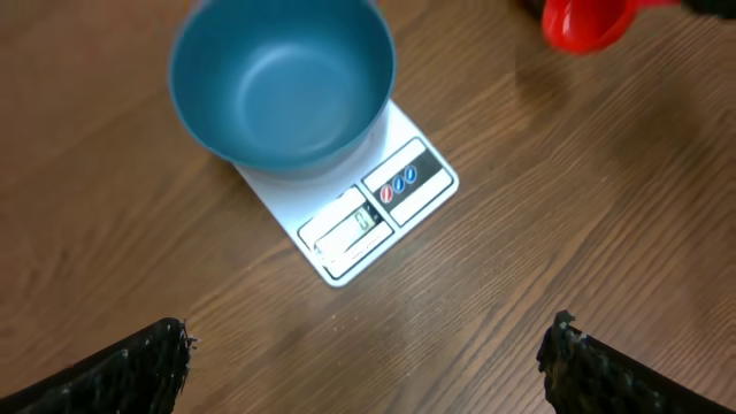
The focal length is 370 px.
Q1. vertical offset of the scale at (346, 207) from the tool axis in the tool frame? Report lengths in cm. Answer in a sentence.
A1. The TCP, moving up or down in the gripper frame to center on the scale at (346, 207), needs to go 7.5 cm down.

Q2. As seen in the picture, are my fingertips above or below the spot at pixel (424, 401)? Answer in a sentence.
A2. In the picture, the fingertips are above the spot at pixel (424, 401).

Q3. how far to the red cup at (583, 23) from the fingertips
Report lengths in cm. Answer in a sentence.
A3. Measured at the fingertips, my distance to the red cup at (583, 23) is 31.1 cm.

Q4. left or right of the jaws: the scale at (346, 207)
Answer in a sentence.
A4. Relative to the gripper, the scale at (346, 207) is on the left.

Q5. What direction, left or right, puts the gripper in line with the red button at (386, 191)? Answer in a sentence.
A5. In the photo, the red button at (386, 191) is found to the right of the gripper.

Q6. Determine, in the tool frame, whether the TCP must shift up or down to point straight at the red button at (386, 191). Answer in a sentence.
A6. To aim directly at the red button at (386, 191), the end effector must shift, in its own frame, down.

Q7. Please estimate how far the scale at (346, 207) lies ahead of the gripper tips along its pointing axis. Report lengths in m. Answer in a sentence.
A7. The fingertips would draw even with the scale at (346, 207) after a forward move of 0.230 m.

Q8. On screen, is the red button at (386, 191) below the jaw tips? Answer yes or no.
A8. No.

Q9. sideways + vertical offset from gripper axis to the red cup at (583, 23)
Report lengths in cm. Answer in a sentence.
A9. To line the gripper up with the red cup at (583, 23) in its own frame, it should move 16.7 cm to the right and 7.4 cm up.

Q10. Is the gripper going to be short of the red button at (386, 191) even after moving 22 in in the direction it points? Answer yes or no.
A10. no

